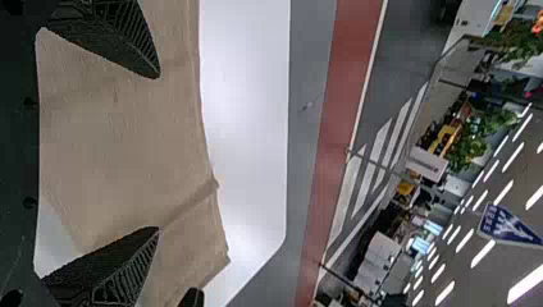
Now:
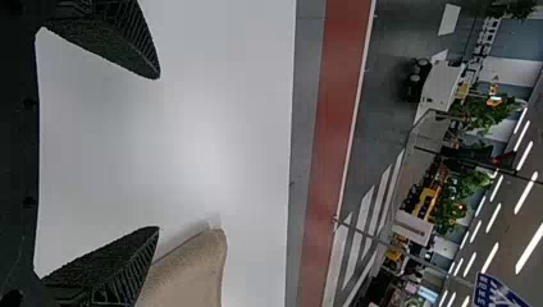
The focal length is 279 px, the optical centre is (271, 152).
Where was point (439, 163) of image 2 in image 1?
[464, 100]
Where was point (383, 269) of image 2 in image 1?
[392, 202]
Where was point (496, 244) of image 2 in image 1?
[510, 182]
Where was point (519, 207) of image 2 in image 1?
[542, 147]
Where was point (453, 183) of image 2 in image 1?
[476, 122]
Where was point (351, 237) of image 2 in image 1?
[364, 168]
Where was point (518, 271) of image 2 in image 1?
[527, 208]
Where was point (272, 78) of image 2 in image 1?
out of view
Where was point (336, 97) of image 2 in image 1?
[357, 14]
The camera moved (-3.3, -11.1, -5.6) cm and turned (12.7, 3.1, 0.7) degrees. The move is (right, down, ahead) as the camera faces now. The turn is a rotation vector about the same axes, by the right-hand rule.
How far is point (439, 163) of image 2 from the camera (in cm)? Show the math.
Match in image 1: (464, 100)
Lens distortion: small
Corrected for the turn = (464, 100) rotated by (-12.7, -3.1, -0.7) degrees = (439, 161)
Disparity in y = 161 - 163 = -2 px, too small to triangulate
Depth by eye ≈ 1262.8 cm
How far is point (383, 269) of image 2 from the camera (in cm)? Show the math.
Match in image 1: (392, 202)
Lens distortion: small
Corrected for the turn = (392, 202) rotated by (-12.7, -3.1, -0.7) degrees = (383, 266)
Disparity in y = 266 - 269 = -3 px, too small to triangulate
Depth by eye ≈ 871.5 cm
